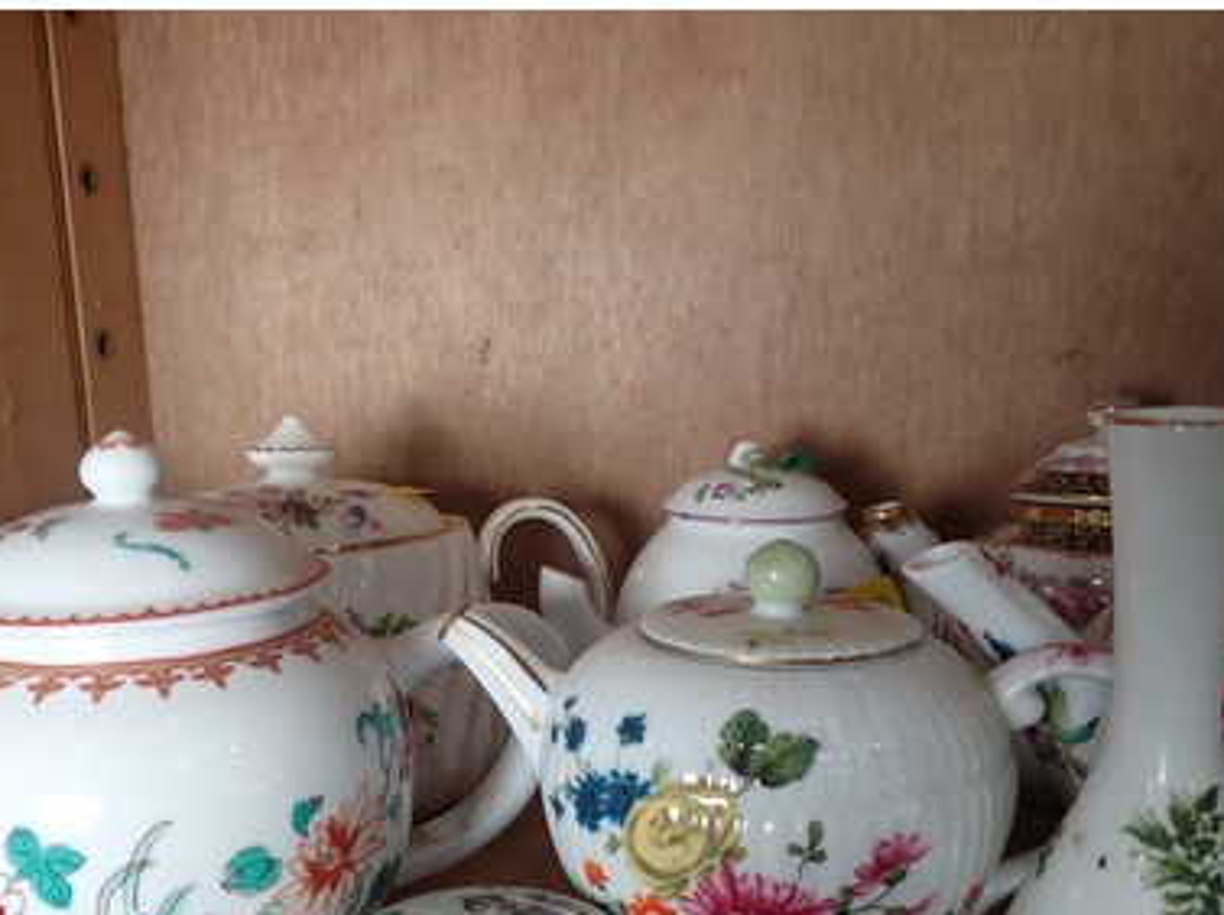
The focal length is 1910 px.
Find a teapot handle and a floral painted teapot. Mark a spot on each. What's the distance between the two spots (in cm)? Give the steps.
Teapot handle: pixel (504, 770), depth ≈ 37.3 cm
Floral painted teapot: pixel (771, 786), depth ≈ 30.5 cm
Offset across the image ≈ 4.1 cm
Depth offset = 37.3 - 30.5 = 6.8 cm
Straight-line distance = sqrt(offset across the image^2 + depth offset^2) = sqrt(4.1^2 + 6.8^2) = 7.9 cm
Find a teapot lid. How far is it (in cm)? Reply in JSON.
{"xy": [121, 556], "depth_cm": 31.1}
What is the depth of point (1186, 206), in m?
0.42
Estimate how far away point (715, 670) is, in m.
0.32
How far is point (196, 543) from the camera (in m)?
0.32
